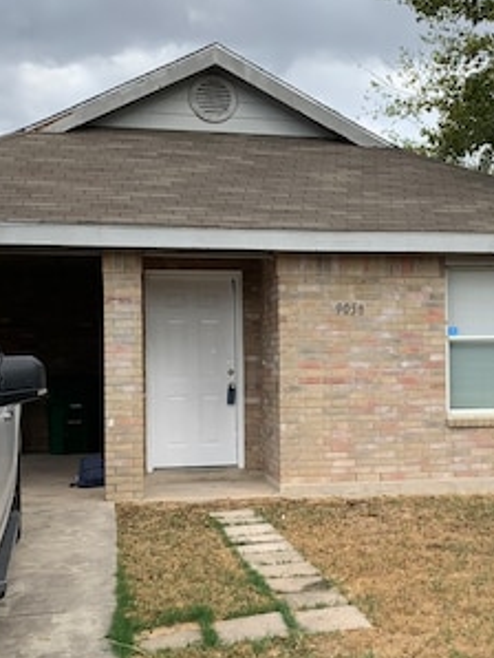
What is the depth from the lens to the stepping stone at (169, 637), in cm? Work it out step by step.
Opposite edges: (135, 642), (202, 633)
Actual size parallel to the image plane: about 38.0 cm
Size in the image = sqrt((202 - 135)^2 + (642 - 633)^2) = 68 px
Focal length: about 1020 px
Depth = focal length * actual size / size in the image = 1020 * 38.0 / 68 = 570.0 cm
